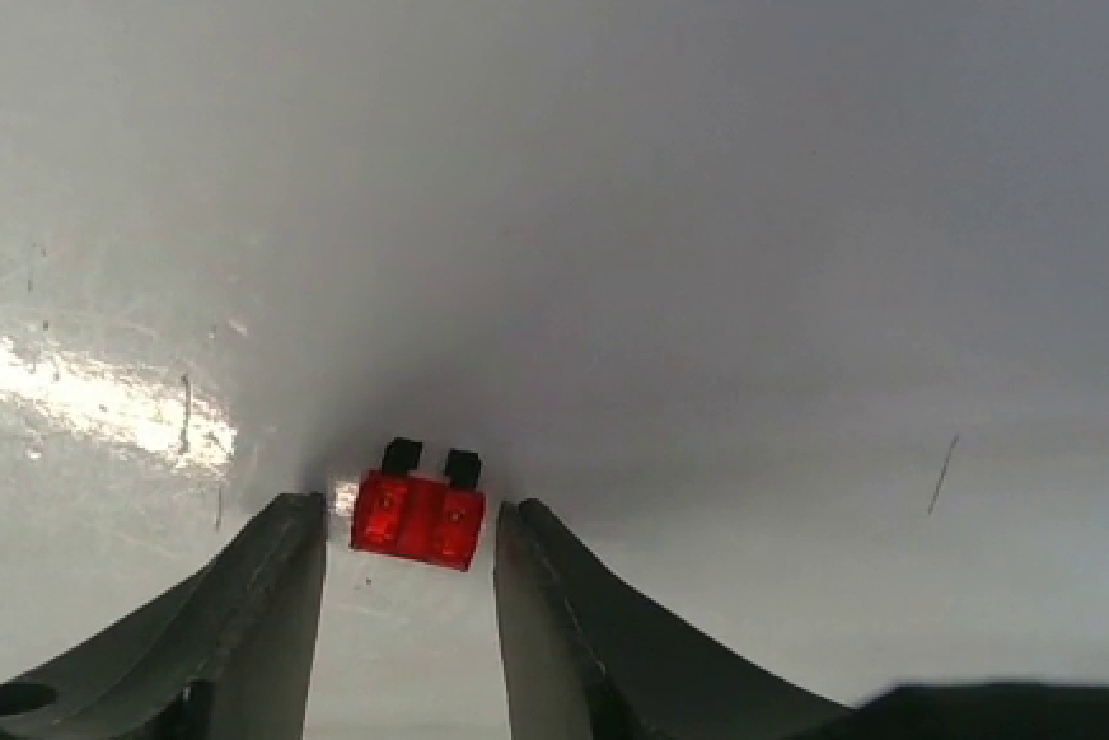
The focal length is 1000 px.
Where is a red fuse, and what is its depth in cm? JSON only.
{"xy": [410, 517], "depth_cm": 14.7}
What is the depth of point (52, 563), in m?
0.156
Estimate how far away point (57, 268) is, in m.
0.135
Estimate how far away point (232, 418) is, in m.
0.145
